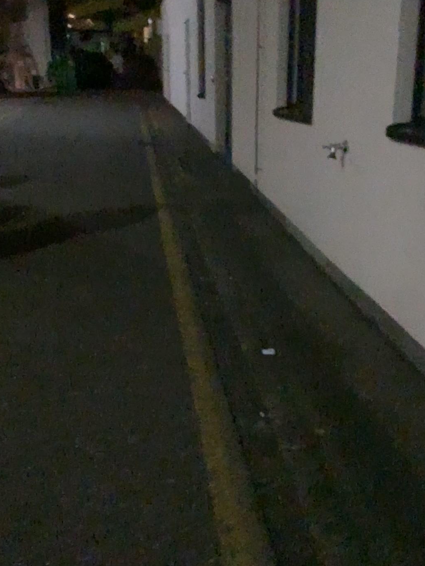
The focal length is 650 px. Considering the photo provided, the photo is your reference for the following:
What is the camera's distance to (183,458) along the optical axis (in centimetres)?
239

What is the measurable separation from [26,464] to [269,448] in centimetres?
88

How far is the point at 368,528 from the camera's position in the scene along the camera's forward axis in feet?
6.57

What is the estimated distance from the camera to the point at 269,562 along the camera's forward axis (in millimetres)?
1928

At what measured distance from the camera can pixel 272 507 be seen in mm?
2136

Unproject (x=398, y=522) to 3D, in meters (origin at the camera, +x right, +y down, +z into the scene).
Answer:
(0.57, 0.73, 2.01)

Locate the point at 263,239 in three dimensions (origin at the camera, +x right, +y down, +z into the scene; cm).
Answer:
(39, -33, 491)

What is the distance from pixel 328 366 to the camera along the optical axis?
3.01 meters

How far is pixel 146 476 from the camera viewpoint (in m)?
2.28

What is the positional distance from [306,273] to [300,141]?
3.26 feet

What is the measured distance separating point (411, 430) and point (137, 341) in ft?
4.75

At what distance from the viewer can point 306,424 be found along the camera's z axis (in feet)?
8.39

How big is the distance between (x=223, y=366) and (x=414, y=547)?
1357 mm

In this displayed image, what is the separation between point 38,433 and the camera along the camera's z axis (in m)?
2.51

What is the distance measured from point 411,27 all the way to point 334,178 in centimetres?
110

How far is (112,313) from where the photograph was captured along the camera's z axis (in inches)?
144

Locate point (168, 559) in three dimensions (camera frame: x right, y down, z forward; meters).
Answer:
(-0.13, 0.80, 1.91)

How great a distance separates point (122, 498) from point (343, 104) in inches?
95.7
